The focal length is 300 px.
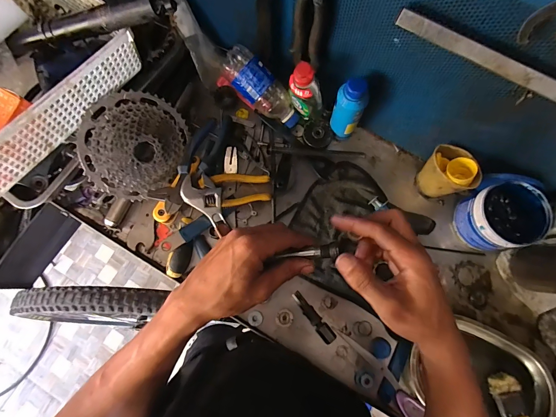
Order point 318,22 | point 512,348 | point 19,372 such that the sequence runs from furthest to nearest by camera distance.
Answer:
point 19,372
point 512,348
point 318,22

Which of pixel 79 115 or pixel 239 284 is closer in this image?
pixel 239 284

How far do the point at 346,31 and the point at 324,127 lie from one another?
168 millimetres

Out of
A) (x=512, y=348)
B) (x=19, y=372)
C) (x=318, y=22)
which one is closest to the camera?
(x=318, y=22)

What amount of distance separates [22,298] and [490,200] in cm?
104.1

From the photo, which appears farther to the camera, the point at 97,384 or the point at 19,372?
the point at 19,372

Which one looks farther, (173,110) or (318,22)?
(173,110)

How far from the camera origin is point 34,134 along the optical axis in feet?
1.313

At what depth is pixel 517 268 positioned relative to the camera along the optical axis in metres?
0.519

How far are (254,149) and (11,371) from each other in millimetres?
1485

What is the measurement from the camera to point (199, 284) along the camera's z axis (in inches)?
11.57

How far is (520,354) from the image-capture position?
1.566 feet

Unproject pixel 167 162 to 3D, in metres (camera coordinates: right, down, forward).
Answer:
(-0.193, -0.079, 0.524)

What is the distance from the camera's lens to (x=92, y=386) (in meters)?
0.310

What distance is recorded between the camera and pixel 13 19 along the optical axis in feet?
1.395

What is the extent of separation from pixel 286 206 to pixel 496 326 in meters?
0.408

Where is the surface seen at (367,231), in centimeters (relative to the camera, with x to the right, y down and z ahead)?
(9.0, 2.3, 30.4)

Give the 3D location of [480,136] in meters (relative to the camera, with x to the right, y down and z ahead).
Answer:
(0.311, -0.111, 0.463)

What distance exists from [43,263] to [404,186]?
0.867m

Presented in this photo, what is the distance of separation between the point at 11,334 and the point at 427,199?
1656 millimetres

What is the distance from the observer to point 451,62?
0.385 meters

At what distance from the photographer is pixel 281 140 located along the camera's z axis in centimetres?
58.1

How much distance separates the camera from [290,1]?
42.6cm
